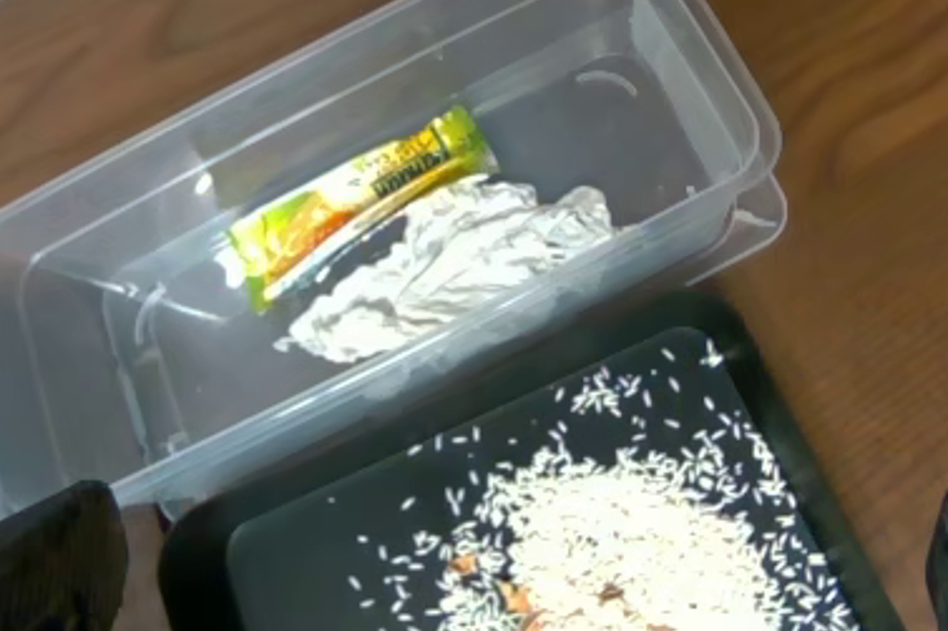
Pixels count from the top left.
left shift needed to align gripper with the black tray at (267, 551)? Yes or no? Yes.
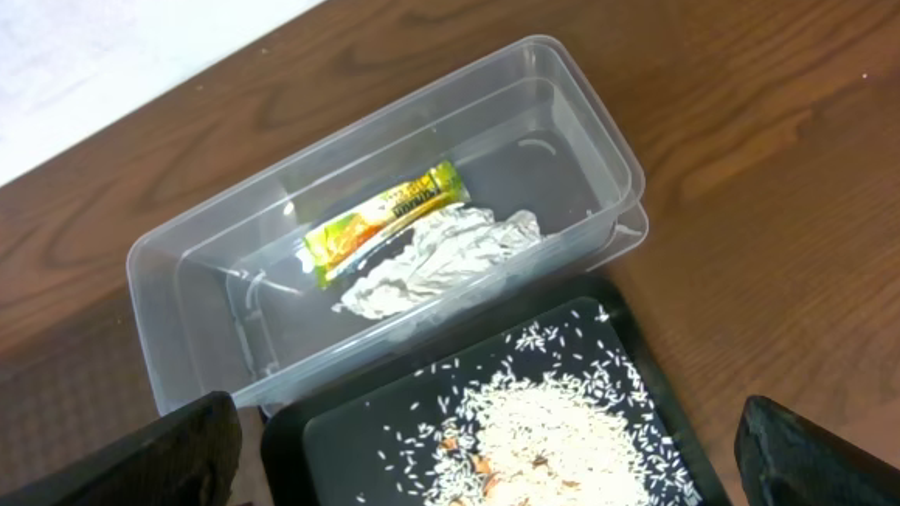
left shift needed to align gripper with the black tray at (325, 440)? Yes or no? Yes.
